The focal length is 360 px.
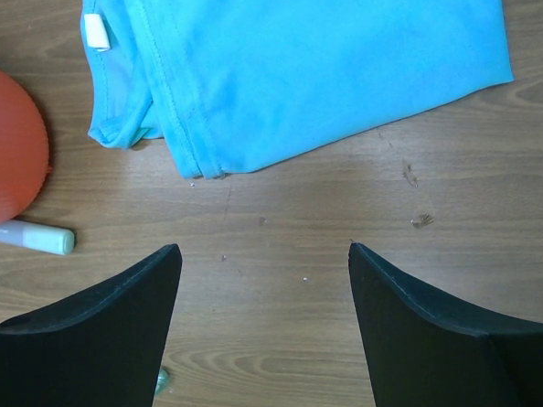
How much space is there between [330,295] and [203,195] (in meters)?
0.135

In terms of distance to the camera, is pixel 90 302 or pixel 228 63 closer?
pixel 90 302

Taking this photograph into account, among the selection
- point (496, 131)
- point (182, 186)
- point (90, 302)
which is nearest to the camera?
point (90, 302)

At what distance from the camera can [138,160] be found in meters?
0.317

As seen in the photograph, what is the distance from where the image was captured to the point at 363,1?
245mm

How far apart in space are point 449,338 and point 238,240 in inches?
9.77

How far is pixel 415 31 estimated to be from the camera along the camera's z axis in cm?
23.9

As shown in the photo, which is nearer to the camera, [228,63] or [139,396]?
[139,396]

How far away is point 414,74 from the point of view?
24.3cm

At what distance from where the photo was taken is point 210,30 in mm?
272

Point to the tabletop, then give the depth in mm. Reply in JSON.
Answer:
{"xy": [285, 295], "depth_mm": 299}

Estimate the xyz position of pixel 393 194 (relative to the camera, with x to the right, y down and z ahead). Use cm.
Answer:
(9.3, -0.7, 27.3)

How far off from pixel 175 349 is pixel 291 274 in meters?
0.132

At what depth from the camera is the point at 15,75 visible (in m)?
0.336

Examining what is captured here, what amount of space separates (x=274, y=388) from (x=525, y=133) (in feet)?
0.923

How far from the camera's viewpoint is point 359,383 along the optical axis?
29.2 cm

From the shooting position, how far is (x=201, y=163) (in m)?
0.280

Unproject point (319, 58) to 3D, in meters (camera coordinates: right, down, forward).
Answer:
(0.034, -0.104, 0.256)

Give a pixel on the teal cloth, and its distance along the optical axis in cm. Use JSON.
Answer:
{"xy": [293, 66], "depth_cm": 26.2}
